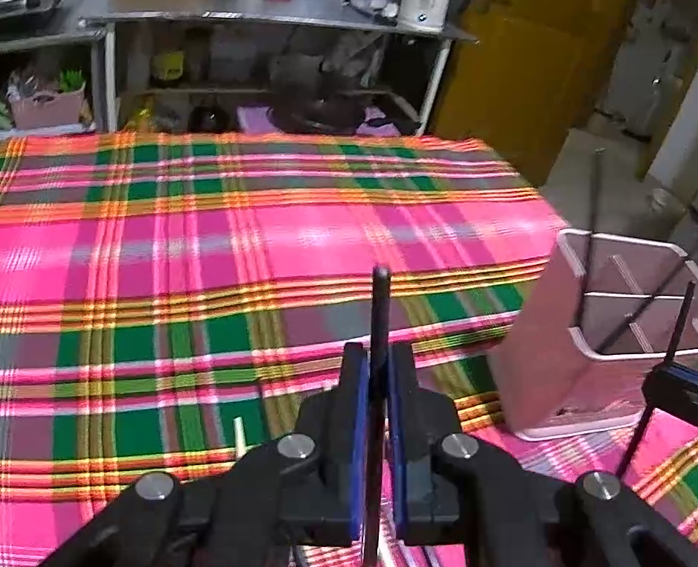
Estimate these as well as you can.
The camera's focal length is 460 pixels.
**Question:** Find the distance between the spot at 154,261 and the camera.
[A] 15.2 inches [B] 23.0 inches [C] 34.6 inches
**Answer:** [A] 15.2 inches

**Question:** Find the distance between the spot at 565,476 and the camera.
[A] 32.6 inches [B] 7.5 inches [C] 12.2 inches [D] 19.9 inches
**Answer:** [C] 12.2 inches

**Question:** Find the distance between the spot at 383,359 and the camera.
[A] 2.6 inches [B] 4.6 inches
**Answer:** [B] 4.6 inches

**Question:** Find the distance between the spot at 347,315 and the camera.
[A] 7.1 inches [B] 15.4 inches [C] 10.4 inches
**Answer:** [B] 15.4 inches

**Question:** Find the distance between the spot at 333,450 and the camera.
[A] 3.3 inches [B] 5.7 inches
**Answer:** [A] 3.3 inches

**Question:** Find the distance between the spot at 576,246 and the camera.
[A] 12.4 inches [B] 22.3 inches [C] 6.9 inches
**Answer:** [A] 12.4 inches

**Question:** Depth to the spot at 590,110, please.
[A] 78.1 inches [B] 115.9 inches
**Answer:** [B] 115.9 inches

